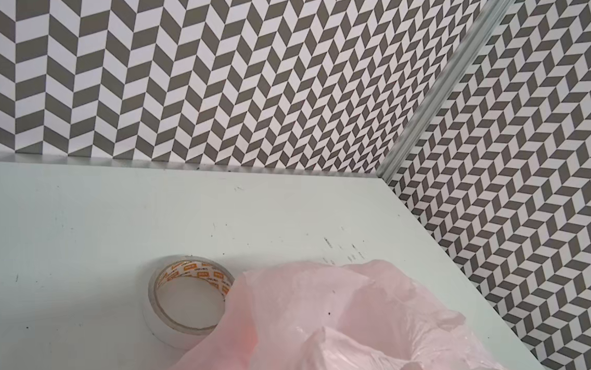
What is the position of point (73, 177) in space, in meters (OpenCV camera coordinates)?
(-0.253, -0.004, 0.419)

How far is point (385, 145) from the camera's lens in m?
0.811

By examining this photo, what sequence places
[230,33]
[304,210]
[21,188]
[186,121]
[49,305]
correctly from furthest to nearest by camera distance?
[304,210] > [186,121] > [230,33] > [21,188] > [49,305]

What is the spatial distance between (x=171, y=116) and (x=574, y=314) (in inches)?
29.46

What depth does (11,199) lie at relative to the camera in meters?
0.368

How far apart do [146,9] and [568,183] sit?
0.702 metres

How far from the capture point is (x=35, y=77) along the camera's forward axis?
0.387 metres

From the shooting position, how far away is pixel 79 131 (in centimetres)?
44.1

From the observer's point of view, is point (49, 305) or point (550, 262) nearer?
point (49, 305)

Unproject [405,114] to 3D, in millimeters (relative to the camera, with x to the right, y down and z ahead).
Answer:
(248, -141, 773)

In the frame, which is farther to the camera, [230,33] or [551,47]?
[551,47]

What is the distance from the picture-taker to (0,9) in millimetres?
344

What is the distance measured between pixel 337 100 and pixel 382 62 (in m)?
0.101

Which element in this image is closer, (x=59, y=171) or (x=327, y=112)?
(x=59, y=171)

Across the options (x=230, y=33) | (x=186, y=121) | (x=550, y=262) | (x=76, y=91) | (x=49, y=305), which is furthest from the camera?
(x=550, y=262)

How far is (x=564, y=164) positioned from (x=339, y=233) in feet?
1.393

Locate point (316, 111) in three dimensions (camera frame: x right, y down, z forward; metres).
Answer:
(0.043, -0.118, 0.627)

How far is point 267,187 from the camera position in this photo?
1.909ft

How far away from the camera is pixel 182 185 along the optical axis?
1.613 feet

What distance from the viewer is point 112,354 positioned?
0.300 meters

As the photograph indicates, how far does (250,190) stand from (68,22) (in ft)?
0.940

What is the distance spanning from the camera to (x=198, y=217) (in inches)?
18.20

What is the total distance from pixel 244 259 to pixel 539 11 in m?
0.665
